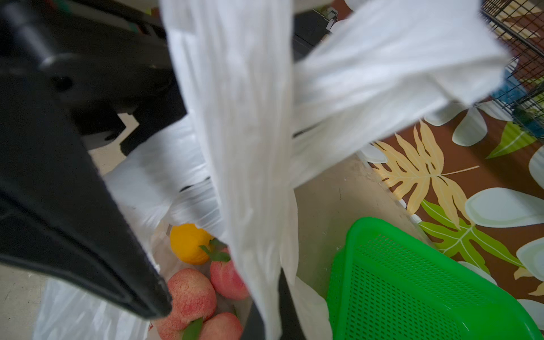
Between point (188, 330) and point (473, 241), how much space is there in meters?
0.59

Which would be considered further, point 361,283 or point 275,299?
point 361,283

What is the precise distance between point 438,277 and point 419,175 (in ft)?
0.72

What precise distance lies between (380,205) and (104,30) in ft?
1.77

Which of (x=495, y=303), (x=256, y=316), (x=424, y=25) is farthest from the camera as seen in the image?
(x=495, y=303)

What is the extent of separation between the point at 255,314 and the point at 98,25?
102 millimetres

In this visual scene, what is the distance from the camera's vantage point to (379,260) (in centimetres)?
36.7

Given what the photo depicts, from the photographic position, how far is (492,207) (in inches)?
15.20

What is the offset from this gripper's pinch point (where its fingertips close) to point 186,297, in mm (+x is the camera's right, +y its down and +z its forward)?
(-103, 94, 136)

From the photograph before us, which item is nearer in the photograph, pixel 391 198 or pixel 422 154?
pixel 422 154

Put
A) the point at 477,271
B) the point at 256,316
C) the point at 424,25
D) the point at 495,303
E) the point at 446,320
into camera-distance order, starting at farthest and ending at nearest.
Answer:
the point at 477,271 → the point at 446,320 → the point at 495,303 → the point at 256,316 → the point at 424,25

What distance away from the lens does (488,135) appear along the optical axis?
0.36 metres

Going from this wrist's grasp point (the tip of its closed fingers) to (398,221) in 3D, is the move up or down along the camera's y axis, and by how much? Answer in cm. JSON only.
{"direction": "down", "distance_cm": 6.8}

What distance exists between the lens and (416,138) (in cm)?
45.0

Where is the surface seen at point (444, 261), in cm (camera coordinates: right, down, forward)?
(29.5, 14.5, 32.2)

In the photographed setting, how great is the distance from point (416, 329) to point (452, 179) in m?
0.30

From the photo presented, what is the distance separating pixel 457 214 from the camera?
1.432ft

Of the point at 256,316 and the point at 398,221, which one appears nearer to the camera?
the point at 256,316

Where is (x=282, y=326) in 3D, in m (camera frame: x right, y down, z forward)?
(0.004, 0.047, 0.061)

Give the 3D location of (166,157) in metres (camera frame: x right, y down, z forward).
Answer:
(-0.043, -0.005, 0.078)

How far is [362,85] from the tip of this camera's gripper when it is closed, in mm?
88

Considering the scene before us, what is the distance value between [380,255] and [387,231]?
0.07 meters

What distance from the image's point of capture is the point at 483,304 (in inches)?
13.49

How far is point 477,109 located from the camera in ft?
1.17

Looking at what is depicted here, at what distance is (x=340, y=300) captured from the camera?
24.1 centimetres

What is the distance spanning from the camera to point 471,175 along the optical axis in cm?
39.6

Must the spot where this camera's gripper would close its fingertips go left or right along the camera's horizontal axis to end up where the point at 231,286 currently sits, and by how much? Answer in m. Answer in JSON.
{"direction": "left", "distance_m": 0.053}
